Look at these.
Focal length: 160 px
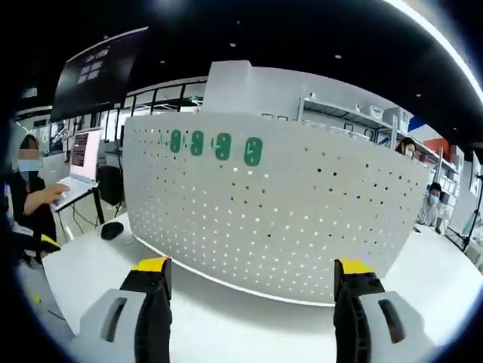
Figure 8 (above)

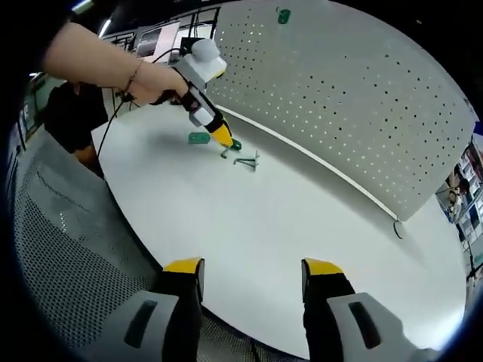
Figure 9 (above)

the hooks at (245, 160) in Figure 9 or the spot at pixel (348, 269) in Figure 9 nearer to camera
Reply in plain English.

The spot at pixel (348, 269) in Figure 9 is closest.

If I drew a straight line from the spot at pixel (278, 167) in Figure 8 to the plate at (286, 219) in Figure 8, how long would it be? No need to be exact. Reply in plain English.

It comes to 9 centimeters.

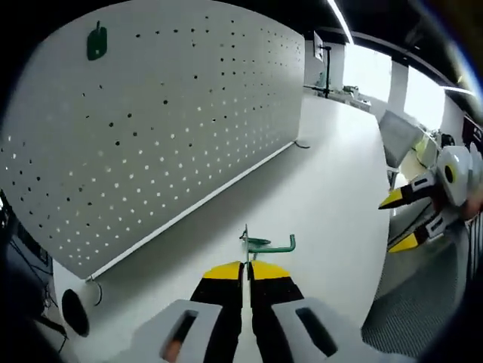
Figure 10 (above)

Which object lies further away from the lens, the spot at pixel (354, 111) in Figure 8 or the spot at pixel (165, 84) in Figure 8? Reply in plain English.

The spot at pixel (165, 84) in Figure 8 lies farther out.

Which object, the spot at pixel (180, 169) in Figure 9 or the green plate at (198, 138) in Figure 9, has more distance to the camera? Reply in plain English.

The green plate at (198, 138) in Figure 9 is the farther one.

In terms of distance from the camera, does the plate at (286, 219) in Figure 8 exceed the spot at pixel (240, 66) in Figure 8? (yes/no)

No.

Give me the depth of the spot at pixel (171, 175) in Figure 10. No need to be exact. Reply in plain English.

The spot at pixel (171, 175) in Figure 10 sits about 23 centimeters away.

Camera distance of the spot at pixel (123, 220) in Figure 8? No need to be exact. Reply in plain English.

Depth: 46 centimeters.

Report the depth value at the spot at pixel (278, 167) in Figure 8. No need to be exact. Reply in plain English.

Looks like 24 centimeters.

